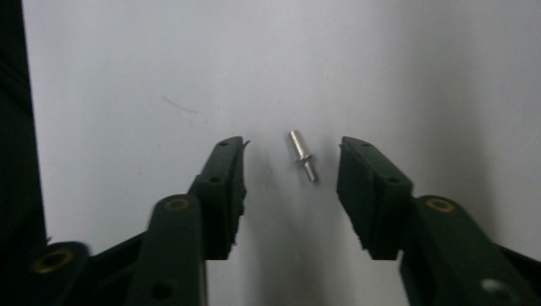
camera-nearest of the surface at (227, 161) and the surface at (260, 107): The surface at (227, 161)
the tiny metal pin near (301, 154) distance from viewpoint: 11.2 centimetres
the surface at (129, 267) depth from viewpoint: 6.3 centimetres
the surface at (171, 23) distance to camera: 11.9 centimetres
